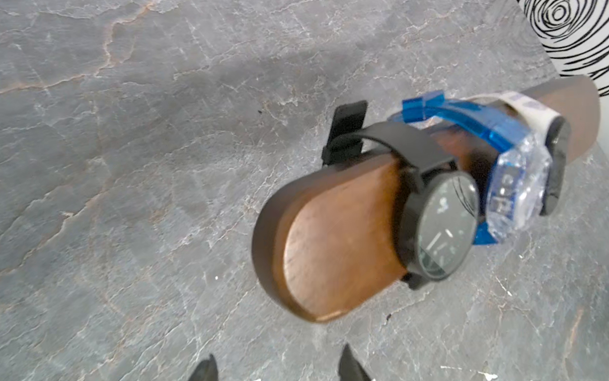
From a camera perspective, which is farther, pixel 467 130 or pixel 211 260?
pixel 211 260

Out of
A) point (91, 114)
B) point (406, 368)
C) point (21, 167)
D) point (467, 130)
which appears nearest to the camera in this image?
point (467, 130)

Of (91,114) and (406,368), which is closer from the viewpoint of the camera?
(91,114)

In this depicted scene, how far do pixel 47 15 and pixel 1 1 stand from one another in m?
0.03

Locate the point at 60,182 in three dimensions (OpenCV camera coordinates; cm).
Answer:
(-16.4, -0.5, 21.0)

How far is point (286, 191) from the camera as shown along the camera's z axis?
0.366 feet

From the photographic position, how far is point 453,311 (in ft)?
1.08

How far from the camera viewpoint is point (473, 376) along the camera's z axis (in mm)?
317

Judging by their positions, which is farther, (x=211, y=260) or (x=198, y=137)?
(x=198, y=137)

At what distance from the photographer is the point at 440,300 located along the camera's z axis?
32.6 cm

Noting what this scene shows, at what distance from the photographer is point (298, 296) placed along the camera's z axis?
0.348 ft

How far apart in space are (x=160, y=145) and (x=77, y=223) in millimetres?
75

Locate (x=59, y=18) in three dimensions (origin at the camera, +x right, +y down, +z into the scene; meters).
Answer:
(-0.189, -0.124, 0.239)

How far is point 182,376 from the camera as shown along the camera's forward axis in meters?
0.21

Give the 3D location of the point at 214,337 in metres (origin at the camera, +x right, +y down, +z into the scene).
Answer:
(-0.063, 0.095, 0.227)

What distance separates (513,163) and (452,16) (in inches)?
16.62

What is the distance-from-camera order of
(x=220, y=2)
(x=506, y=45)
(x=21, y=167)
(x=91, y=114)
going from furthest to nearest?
(x=506, y=45) → (x=220, y=2) → (x=91, y=114) → (x=21, y=167)

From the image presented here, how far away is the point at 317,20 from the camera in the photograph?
0.36 meters

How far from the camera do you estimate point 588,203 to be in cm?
48.9

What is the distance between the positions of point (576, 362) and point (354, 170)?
41.7 centimetres

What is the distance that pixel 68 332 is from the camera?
191mm

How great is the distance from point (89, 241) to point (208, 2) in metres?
0.22

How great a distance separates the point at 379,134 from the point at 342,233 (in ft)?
0.15
